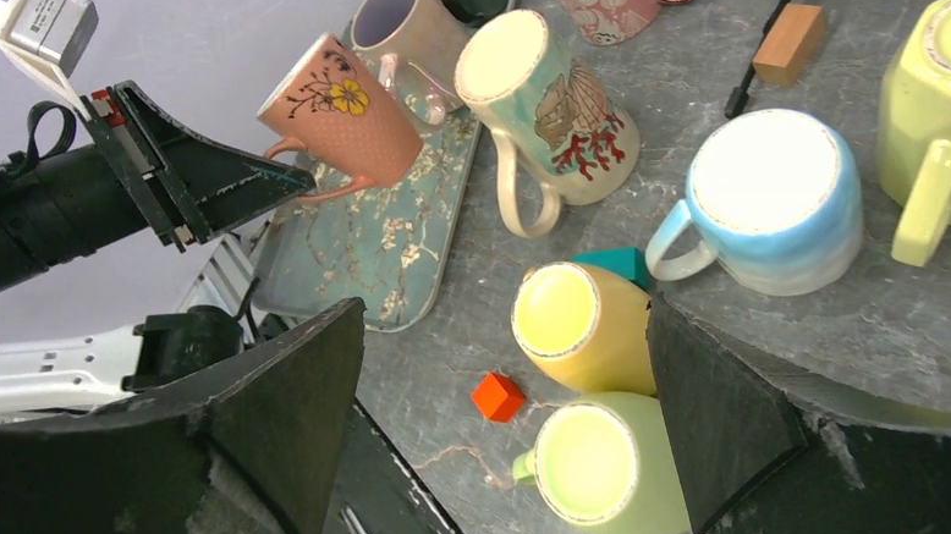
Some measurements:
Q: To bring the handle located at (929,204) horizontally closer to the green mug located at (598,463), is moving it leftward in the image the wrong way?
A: no
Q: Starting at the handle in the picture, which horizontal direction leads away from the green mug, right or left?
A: right
